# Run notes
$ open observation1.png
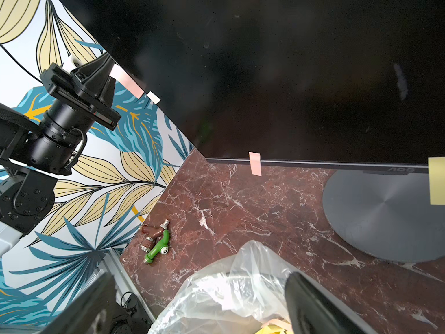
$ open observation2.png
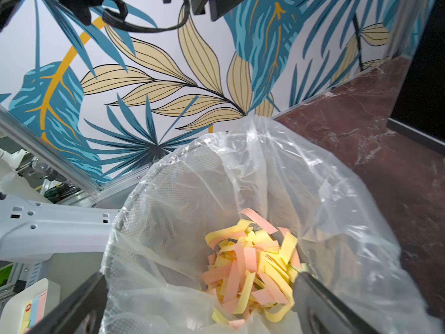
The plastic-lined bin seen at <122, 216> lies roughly 15.4 centimeters from the fingertips.
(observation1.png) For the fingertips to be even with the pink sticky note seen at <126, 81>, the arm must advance 26.9 centimeters.
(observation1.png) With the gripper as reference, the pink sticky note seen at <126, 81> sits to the left.
